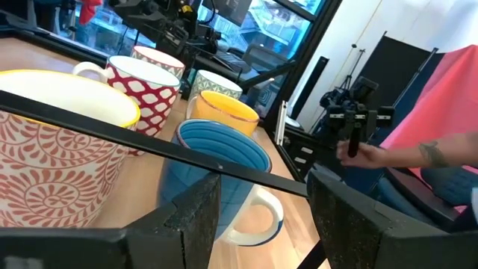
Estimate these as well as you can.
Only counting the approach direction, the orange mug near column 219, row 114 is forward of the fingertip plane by 7 inches.
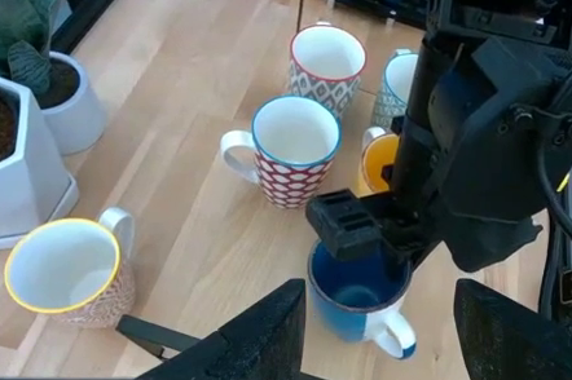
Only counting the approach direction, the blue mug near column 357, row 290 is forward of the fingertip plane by 10 inches.
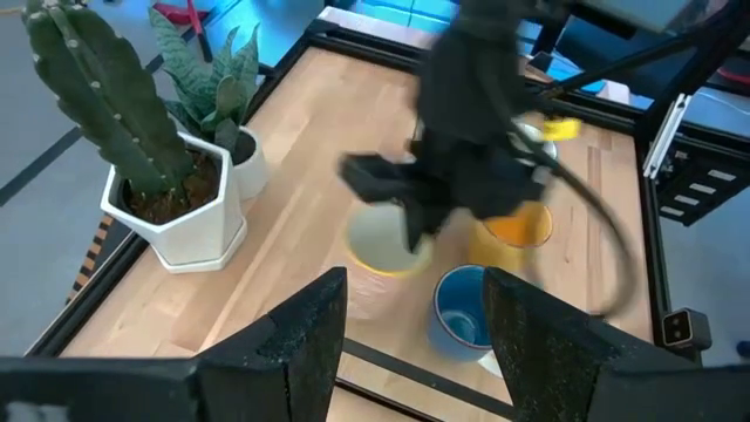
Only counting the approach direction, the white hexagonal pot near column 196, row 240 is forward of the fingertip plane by 13 inches.
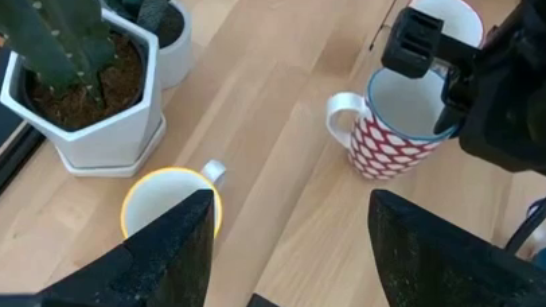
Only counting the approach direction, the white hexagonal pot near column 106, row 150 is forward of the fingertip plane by 12 inches.
